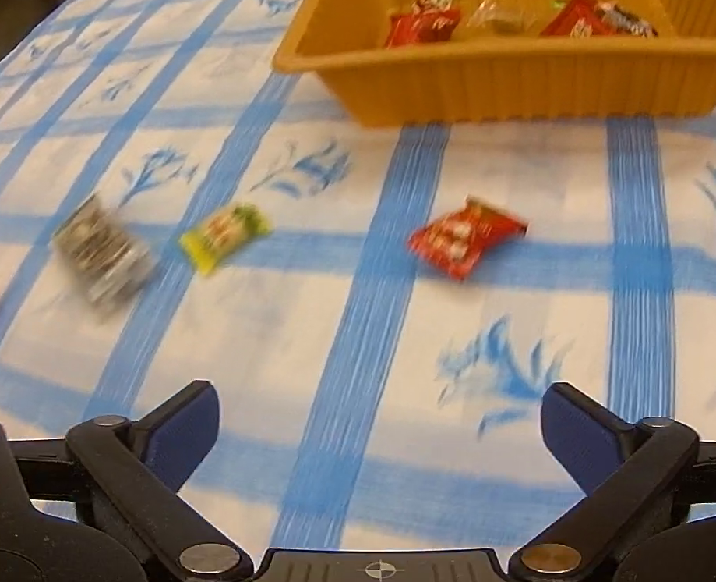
Query: Which is closer to where the photo was taken from, the orange basket at (537, 76) or the surface at (333, 456)?
Result: The surface at (333, 456).
Query: nearer the camera? the red packet at (465, 235) or the surface at (189, 187)
Result: The red packet at (465, 235).
Query: Which is closer: the tablecloth at (302, 335), the surface at (590, 420)?
Result: The surface at (590, 420).
Query: Which lies at a shorter distance from the camera: the surface at (432, 125) or the surface at (449, 338)?
Result: The surface at (449, 338).
